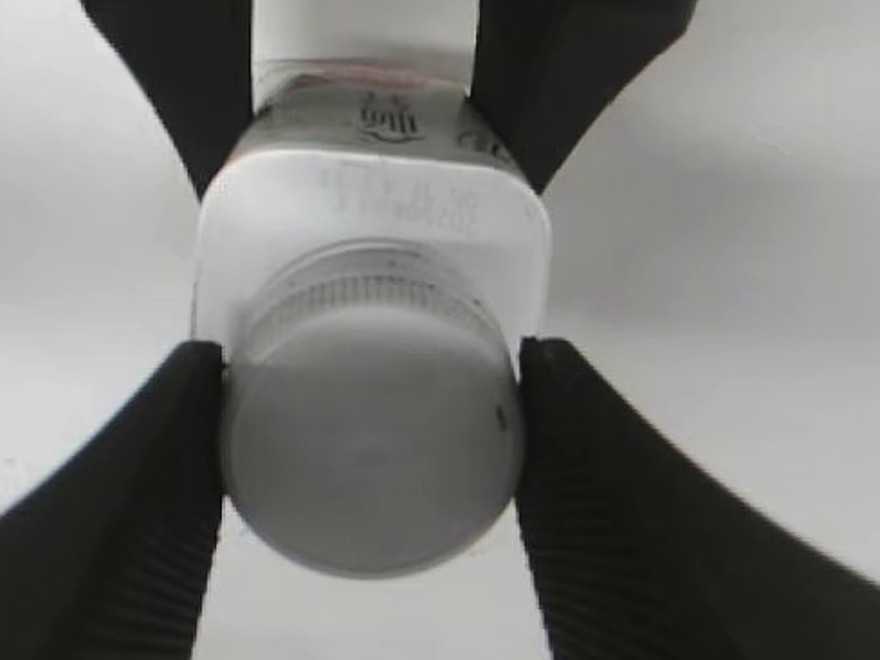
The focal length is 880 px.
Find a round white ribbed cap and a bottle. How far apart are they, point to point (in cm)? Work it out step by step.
Round white ribbed cap: pixel (372, 428), depth ≈ 10.9 cm
Bottle: pixel (372, 255), depth ≈ 12.3 cm
Offset in the image plane ≈ 2.1 cm
Depth offset = 12.3 - 10.9 = 1.4 cm
Straight-line distance = √(offset in the image plane² + depth offset²) = √(2.1² + 1.4²) = 2.5 cm
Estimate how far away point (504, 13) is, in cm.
14.8
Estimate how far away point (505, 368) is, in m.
0.111
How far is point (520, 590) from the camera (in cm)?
26.4
